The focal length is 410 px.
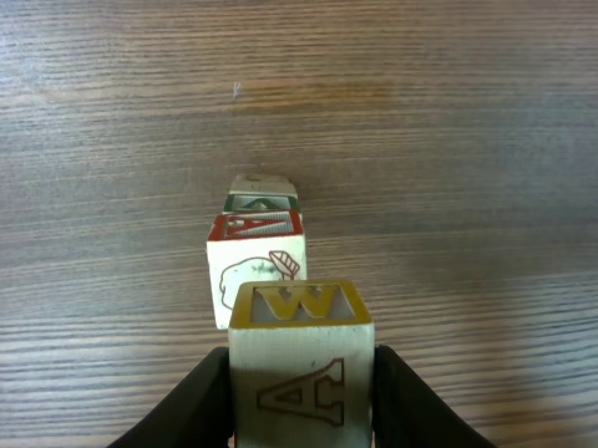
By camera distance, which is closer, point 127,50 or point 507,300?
point 127,50

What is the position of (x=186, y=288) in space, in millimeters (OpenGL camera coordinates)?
(-70, -40, -251)

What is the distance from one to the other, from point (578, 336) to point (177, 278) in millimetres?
285

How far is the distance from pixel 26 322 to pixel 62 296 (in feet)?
0.10

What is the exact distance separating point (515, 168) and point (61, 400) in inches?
12.90

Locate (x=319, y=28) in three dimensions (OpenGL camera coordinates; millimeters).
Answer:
(11, 104, -214)

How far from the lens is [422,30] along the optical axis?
21.8cm

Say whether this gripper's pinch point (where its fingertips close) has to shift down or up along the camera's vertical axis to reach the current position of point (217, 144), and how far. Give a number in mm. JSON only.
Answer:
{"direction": "up", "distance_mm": 78}

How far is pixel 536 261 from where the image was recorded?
0.27m

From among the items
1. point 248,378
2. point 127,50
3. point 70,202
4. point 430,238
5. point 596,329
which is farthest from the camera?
point 596,329

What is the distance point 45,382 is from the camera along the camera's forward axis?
26.3 cm

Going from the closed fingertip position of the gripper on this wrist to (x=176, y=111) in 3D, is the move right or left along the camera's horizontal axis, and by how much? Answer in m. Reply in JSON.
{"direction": "left", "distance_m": 0.067}

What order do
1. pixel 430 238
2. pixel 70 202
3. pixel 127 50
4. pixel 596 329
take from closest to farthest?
1. pixel 127 50
2. pixel 70 202
3. pixel 430 238
4. pixel 596 329

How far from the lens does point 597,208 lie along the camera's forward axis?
258 millimetres

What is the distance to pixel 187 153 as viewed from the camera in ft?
0.75

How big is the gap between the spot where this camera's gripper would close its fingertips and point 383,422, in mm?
23

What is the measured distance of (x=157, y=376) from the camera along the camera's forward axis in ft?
0.88

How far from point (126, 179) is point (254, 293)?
6.48 inches

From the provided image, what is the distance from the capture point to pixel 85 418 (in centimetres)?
27.3

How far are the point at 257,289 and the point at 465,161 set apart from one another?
0.621ft

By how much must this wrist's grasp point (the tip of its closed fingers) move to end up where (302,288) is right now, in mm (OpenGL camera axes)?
(0, 18, -3)

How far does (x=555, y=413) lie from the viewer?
1.012 feet

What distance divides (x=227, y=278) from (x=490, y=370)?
0.25 m

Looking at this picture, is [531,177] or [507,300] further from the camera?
[507,300]

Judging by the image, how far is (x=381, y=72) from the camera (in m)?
0.22

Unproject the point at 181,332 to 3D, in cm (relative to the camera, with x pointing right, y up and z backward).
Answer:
(-7.6, -7.0, -26.0)

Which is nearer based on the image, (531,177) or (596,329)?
(531,177)
